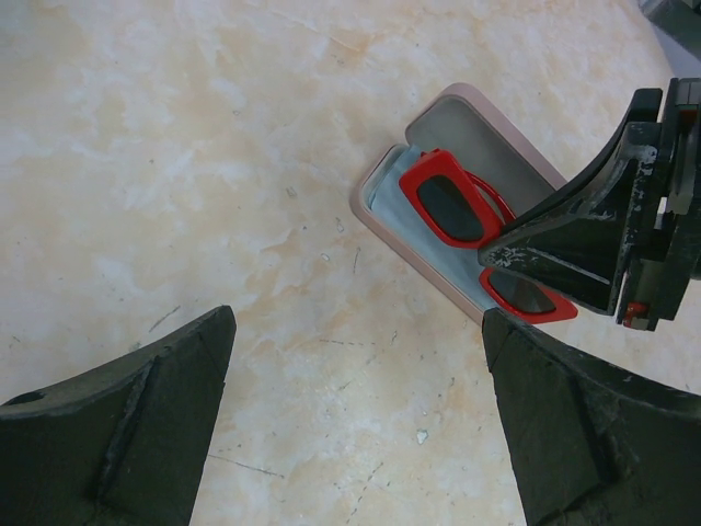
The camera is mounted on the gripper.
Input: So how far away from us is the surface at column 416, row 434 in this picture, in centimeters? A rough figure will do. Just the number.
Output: 27
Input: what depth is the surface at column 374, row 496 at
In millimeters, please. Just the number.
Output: 248
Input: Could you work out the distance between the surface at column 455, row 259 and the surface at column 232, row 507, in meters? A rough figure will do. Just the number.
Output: 0.21
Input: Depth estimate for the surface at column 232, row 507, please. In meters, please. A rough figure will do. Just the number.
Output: 0.21
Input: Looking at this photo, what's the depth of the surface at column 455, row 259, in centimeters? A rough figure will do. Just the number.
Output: 32
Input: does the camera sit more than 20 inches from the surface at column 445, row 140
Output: nope
